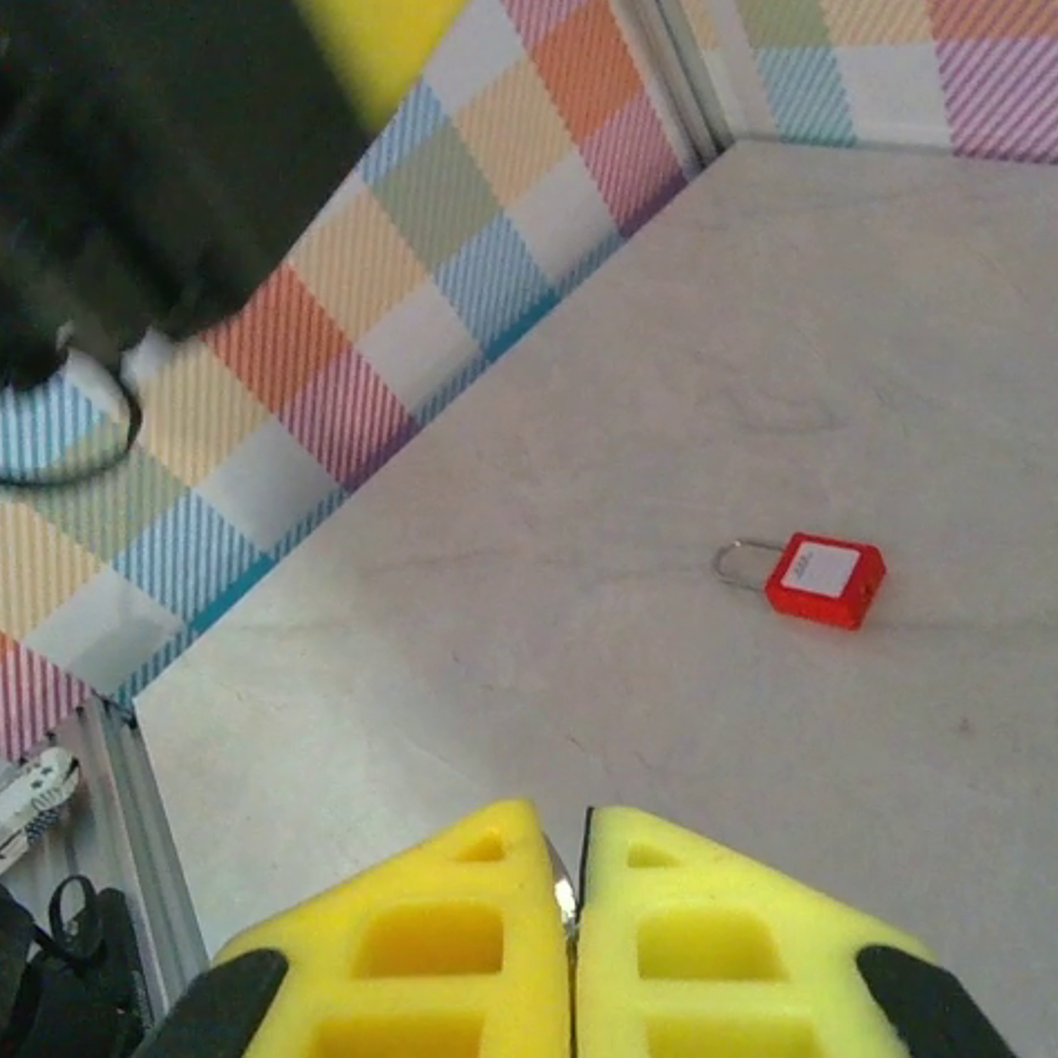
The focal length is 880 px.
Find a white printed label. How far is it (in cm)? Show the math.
Location: (822, 567)
Opposite edges: (793, 563), (850, 575)
Span in the image = √((850 − 793)² + (575 − 563)²) = 58 px
Actual span ≈ 2.8 cm
Distance from the camera = focal length × actual span / span in the image = 880 × 2.8 / 58 = 42.5 cm
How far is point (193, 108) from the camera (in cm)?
13.2
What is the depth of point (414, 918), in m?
0.071
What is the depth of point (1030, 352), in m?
0.473
